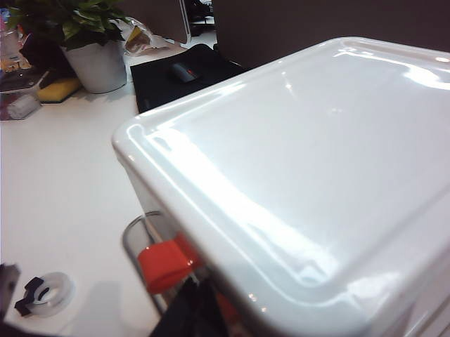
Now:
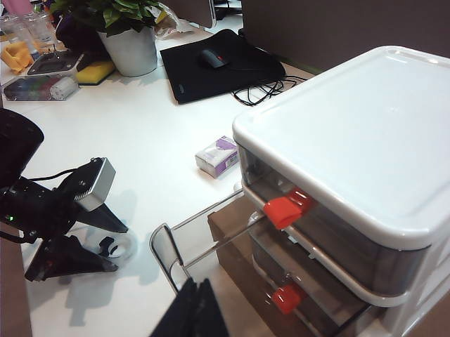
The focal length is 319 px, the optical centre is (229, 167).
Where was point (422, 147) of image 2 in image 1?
[374, 164]
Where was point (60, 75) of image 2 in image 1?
[20, 93]
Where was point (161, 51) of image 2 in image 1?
[131, 67]
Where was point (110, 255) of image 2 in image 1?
[36, 301]
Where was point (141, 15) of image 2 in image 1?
[103, 28]
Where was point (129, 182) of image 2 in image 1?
[76, 209]
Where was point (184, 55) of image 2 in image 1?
[154, 70]
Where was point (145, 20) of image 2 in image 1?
[107, 32]
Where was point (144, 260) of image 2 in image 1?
[77, 306]
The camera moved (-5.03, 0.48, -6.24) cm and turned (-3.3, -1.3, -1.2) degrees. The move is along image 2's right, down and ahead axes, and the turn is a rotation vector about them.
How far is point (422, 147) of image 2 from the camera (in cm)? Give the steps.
Same point in image 1: (374, 164)
Lens distortion: small
With the camera's turn undone = (374, 164) rotated by (3.3, 1.3, 1.2) degrees = (383, 149)
Parallax in x = 383 - 422 = -39 px
Pixels from centre = 383 - 229 = 154 px
Depth = (focal length · move right - pixels from centre · move ahead) / parallax = (319 · (-5.03) - 154 · (-6.24)) / (-39) = (-1604.57 - (-960.96)) / (-39) = -643.61 / (-39) = 16.5 cm
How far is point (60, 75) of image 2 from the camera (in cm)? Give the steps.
Same point in image 1: (20, 93)
Lens distortion: small
With the camera's turn undone = (20, 93) rotated by (3.3, 1.3, 1.2) degrees = (29, 70)
Parallax in x = 29 - 60 = -31 px
Pixels from centre = 29 - 229 = -200 px
Depth = (focal length · move right - pixels from centre · move ahead) / parallax = (319 · (-5.03) - (-200) · (-6.24)) / (-31) = (-1604.57 - 1248) / (-31) = -2852.57 / (-31) = 92.0 cm
